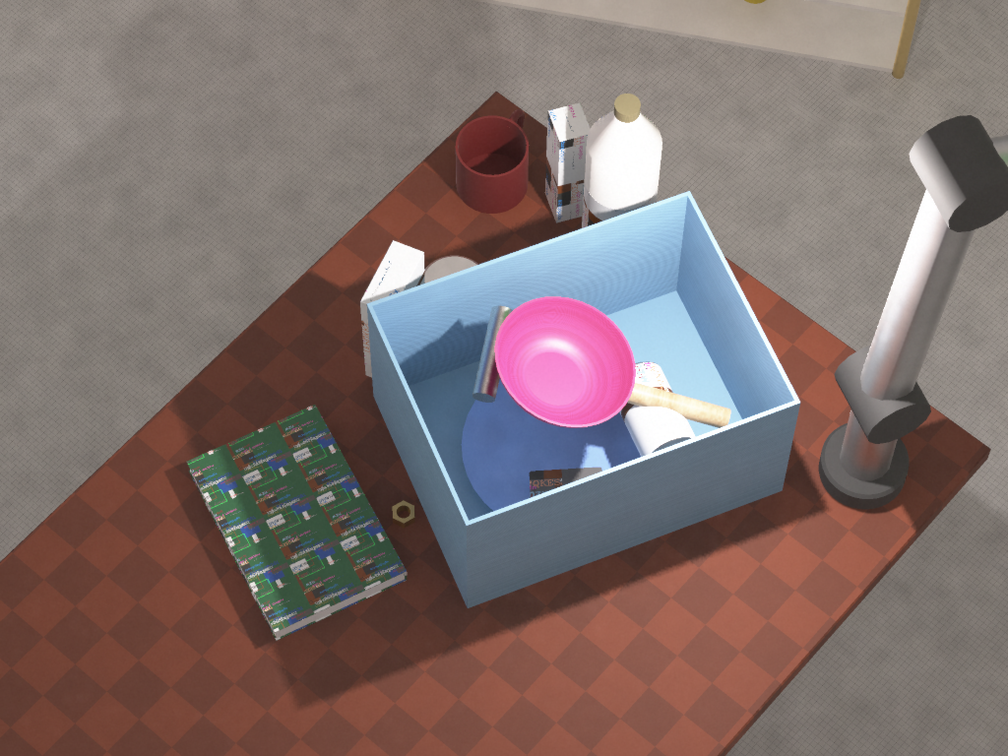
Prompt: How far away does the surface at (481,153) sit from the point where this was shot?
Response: About 3.52 metres from the camera.

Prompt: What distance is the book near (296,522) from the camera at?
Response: It's roughly 3.26 metres from the lens.

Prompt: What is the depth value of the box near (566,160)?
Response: Roughly 3.36 metres from the viewpoint.

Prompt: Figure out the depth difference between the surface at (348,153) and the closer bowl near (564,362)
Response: Around 1.29 metres, I think.

